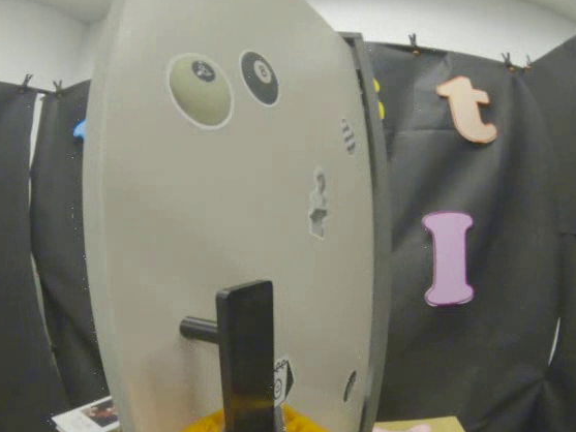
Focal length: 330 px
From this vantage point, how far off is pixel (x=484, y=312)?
Roughly 86.1 centimeters.

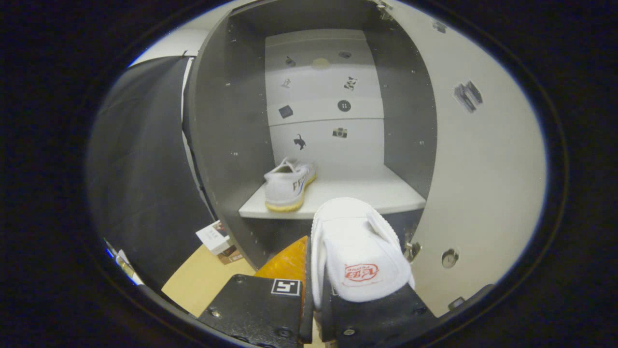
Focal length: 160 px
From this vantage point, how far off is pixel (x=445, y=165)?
Roughly 16.0 centimeters.

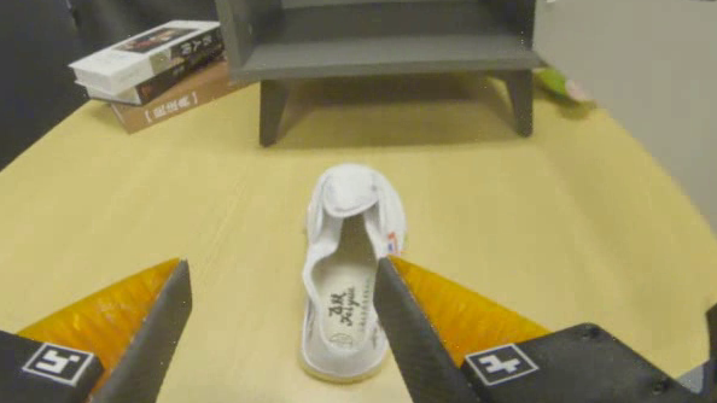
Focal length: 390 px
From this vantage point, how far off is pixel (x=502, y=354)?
Roughly 8.9 centimeters.

